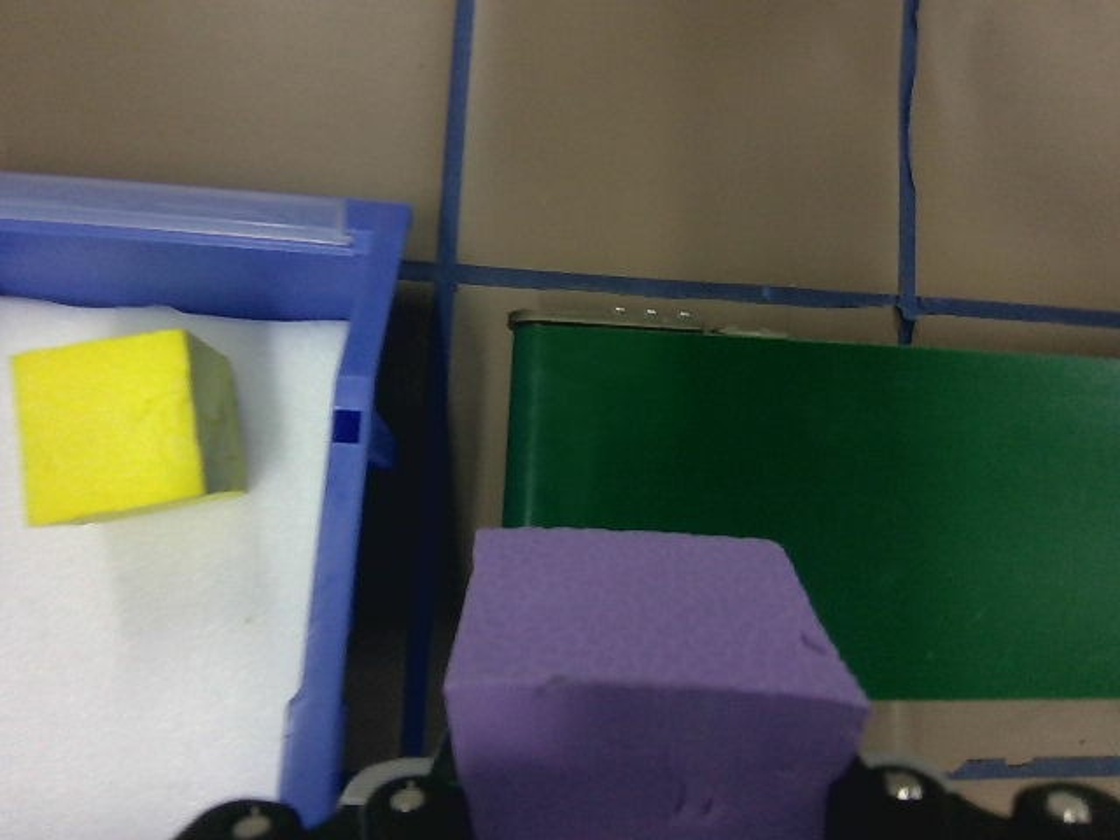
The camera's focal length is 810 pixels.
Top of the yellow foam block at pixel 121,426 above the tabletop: 0.10 m
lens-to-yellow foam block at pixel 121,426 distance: 0.28 m
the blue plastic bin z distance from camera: 0.32 m
